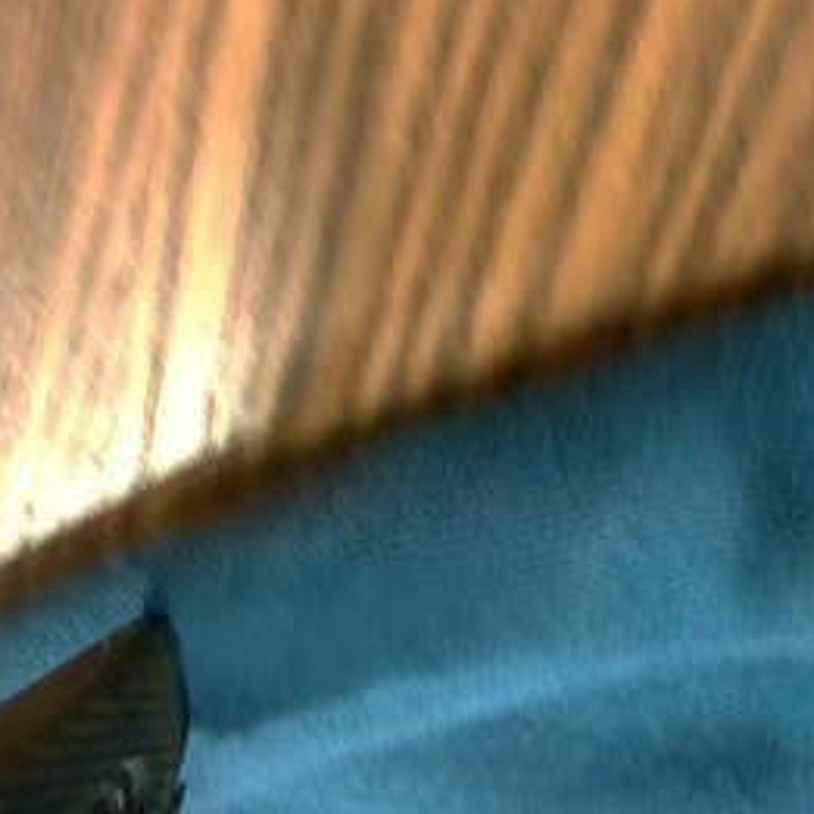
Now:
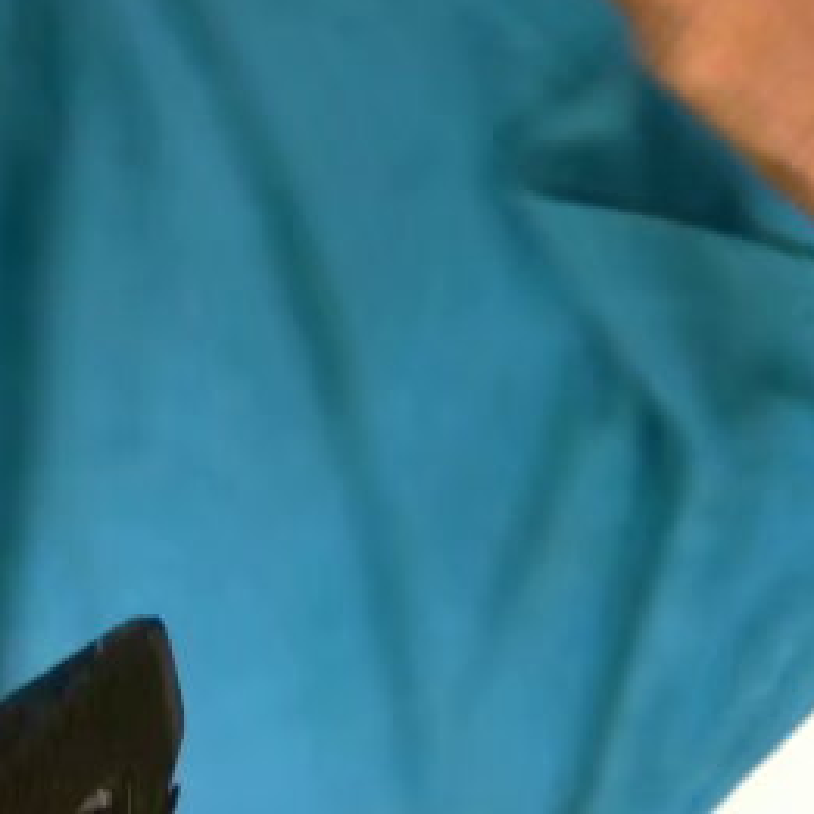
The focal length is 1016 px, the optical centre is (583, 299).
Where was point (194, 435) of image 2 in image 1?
out of view
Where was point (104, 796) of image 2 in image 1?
on the gripper
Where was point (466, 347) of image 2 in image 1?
out of view
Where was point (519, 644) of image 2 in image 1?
out of view
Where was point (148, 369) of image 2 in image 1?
out of view
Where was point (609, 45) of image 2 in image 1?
out of view
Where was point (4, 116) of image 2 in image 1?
out of view
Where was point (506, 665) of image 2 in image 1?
out of view
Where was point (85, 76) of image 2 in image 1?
out of view
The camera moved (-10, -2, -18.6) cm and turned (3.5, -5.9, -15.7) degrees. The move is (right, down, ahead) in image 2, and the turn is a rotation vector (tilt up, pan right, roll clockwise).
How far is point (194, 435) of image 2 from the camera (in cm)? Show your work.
In image 1: out of view, so can't triangulate
Depth ~ 36.3 cm
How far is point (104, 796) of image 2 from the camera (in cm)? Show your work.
In image 1: it moves with the camera, so can't triangulate
Depth ~ 7.9 cm
